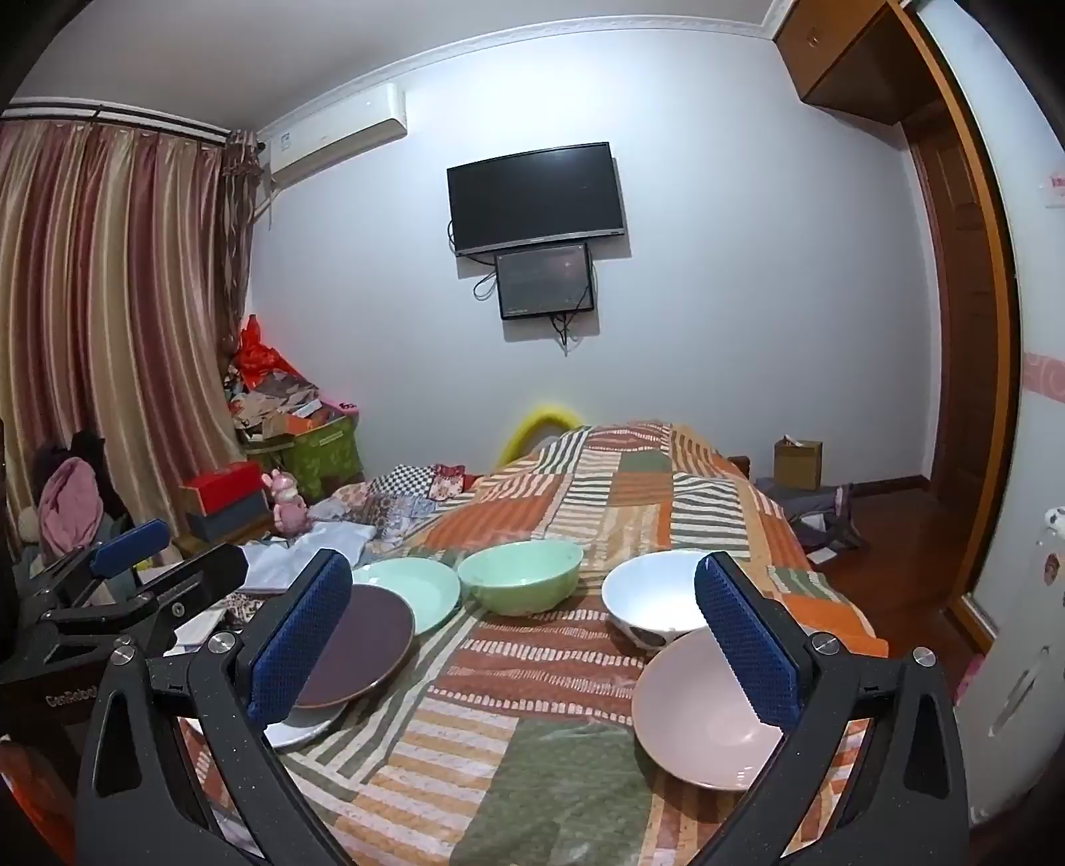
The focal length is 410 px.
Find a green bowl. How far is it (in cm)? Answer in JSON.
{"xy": [512, 566], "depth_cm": 50.7}
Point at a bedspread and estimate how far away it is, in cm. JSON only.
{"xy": [500, 750], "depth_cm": 23.7}
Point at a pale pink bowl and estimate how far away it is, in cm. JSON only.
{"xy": [697, 726], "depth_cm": 22.5}
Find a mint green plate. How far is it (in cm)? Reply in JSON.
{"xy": [426, 584], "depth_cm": 50.6}
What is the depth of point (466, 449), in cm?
196.5
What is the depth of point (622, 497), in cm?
71.1
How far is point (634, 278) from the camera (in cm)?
159.4
